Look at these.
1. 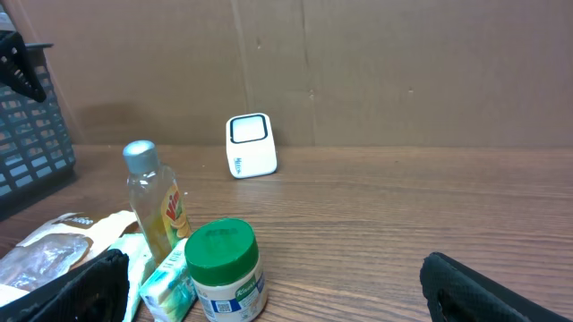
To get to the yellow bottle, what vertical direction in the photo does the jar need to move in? Up
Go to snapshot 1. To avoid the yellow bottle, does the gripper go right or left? Right
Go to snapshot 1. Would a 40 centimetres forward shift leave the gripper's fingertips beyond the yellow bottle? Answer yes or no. Yes
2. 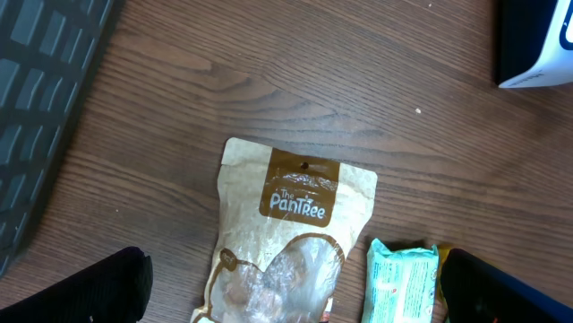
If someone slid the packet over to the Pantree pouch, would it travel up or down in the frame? Up
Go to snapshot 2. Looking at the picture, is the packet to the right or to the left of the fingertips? Right
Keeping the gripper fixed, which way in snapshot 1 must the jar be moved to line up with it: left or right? Right
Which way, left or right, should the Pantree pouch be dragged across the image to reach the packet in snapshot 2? Right
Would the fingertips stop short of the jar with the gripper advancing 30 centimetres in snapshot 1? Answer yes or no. No
